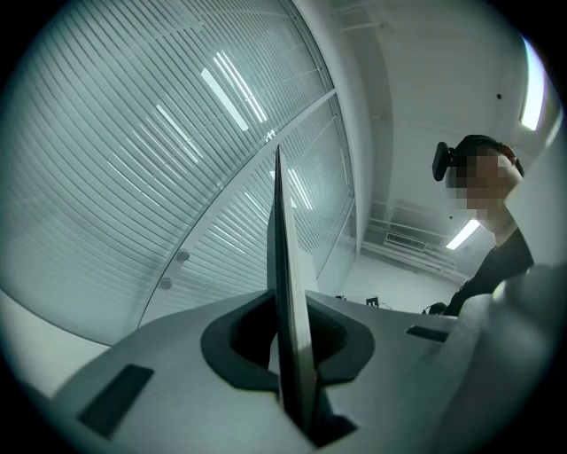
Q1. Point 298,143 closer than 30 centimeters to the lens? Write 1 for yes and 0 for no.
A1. 0

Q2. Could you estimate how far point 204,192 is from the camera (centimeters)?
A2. 36.0 centimeters

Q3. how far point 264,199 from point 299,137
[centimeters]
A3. 38.4 centimeters

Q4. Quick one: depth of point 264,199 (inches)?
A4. 21.3 inches

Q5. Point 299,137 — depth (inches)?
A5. 23.8 inches

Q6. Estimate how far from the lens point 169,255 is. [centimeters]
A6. 31.7 centimeters

